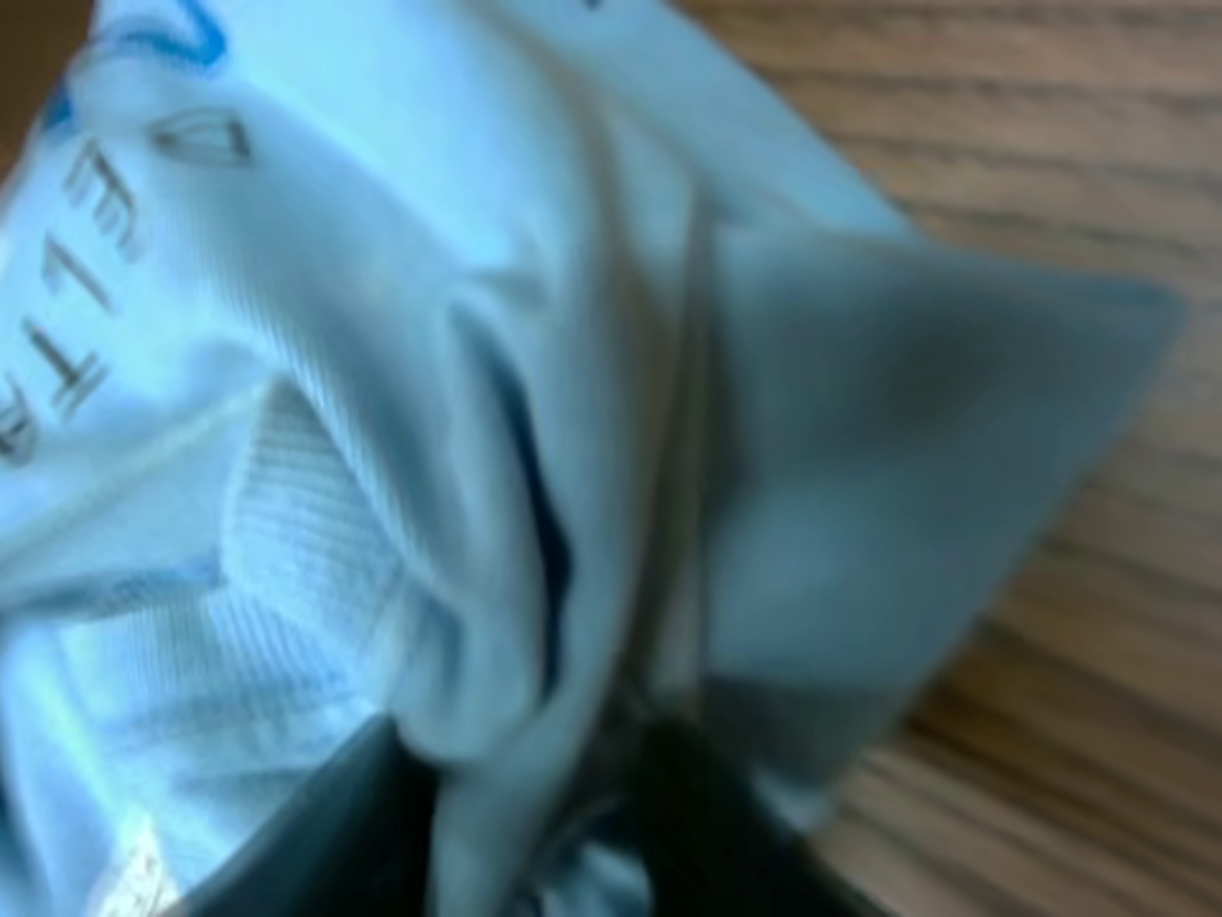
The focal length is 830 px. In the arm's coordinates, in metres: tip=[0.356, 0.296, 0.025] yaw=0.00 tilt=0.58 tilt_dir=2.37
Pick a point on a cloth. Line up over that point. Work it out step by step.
Cloth: at (474, 416)
Where the gripper would land: (525, 758)
Error right in the picture ≈ -0.006 m
Error up in the picture ≈ 0.040 m
Picture right, in the arm's axes = (cos(yaw), sin(yaw)) = (cos(0.00), sin(0.00)) = (1.000, 0.000)
Picture up, in the arm's axes = (-sin(yaw), cos(yaw)) = (0.000, 1.000)
Move = error right · picture right + error up · picture up = -0.006 · (1.000, 0.000) + 0.040 · (0.000, 1.000) = (-0.006, 0.040) m
Goal = tip + move = (0.356, 0.296) + (-0.006, 0.040) = (0.350, 0.336) m
Distance to move = √((-0.006)² + 0.040²) = 0.040 m
Already lined up (within 0.02 m)? 0.040 ≥ 0.02, so no
